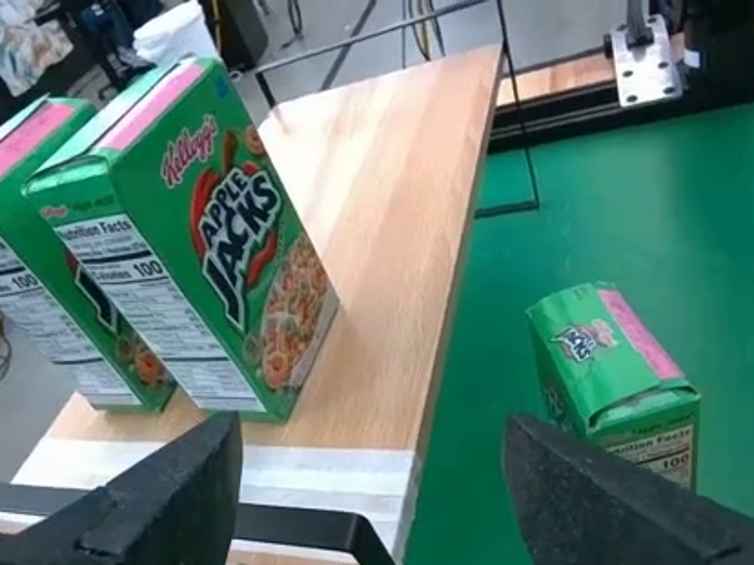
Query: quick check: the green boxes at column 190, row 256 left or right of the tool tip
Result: Left.
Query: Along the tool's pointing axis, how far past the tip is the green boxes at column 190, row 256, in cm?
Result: 9.4 centimetres.
